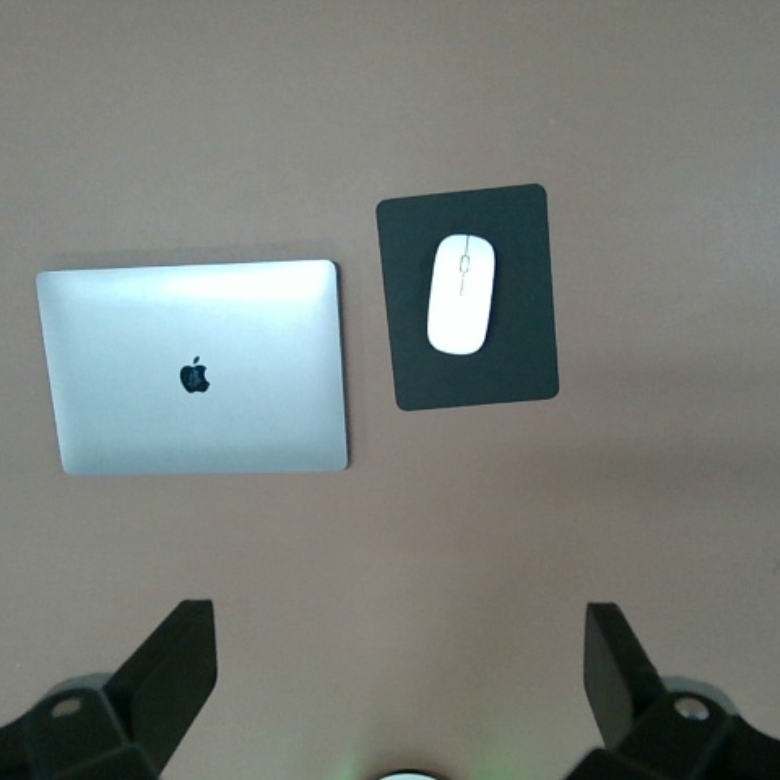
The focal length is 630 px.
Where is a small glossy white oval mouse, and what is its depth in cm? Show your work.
Location: (463, 260)
Edges: (454, 353), (467, 235)
Apparent size = √((467 - 454)² + (353 - 235)²) = 119 px
Real size ≈ 11.4 cm
Depth = focal length × real size / apparent size = 630 × 11.4 / 119 = 60.4 cm
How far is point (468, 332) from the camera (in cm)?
61.4
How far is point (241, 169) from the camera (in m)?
0.61
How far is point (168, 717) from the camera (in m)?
0.13
